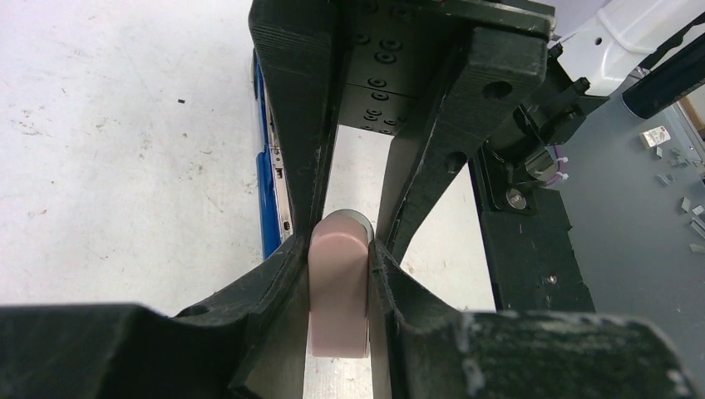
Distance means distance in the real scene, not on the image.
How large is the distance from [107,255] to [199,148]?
0.420ft

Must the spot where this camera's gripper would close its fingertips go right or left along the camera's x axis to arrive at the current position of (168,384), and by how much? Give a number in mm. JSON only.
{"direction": "left", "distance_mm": 16}

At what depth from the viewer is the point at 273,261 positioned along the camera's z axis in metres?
0.11

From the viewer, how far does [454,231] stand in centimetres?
41.3

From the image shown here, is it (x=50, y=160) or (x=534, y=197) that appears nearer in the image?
(x=50, y=160)

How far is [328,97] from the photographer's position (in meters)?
0.11

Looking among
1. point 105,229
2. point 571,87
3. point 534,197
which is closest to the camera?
point 105,229

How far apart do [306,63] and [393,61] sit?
3.3cm

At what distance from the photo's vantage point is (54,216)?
0.29m

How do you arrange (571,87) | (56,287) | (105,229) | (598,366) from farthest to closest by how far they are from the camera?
(571,87), (105,229), (56,287), (598,366)

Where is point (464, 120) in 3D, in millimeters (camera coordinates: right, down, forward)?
(36, -27, 114)

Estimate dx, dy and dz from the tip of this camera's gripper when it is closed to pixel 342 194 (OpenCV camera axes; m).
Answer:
(-0.003, -0.027, 0.237)

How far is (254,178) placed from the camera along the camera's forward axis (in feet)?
1.19

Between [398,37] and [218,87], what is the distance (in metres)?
0.34

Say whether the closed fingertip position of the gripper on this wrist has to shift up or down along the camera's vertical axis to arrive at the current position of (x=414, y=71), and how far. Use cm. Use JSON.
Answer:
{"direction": "up", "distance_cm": 6.2}

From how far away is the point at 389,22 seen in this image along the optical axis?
102mm

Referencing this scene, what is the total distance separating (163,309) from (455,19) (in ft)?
0.95

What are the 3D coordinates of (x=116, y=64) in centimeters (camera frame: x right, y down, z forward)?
(-24.3, -14.5, 37.0)

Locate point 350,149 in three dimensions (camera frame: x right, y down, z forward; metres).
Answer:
(0.000, -0.064, 0.419)

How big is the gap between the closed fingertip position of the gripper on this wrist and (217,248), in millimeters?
203

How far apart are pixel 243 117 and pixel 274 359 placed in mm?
353

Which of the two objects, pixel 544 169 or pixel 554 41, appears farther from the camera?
pixel 544 169

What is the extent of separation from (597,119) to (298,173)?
68.5cm

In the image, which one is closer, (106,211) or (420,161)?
(420,161)

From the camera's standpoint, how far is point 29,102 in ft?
1.06

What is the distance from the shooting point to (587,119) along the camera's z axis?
0.62 metres

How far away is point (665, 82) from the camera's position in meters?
0.63
